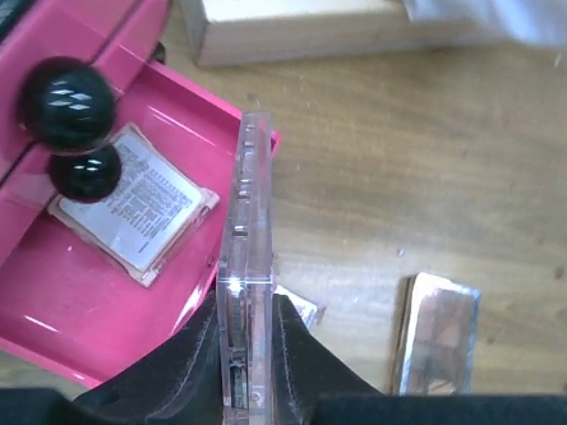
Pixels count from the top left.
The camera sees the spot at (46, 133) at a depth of 5.9 inches.
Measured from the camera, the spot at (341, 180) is 13.9 inches away.
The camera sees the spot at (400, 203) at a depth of 14.2 inches.
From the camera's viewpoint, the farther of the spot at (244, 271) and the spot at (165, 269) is the spot at (165, 269).
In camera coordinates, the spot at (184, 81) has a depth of 11.4 inches.
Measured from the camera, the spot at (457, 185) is 15.0 inches away.
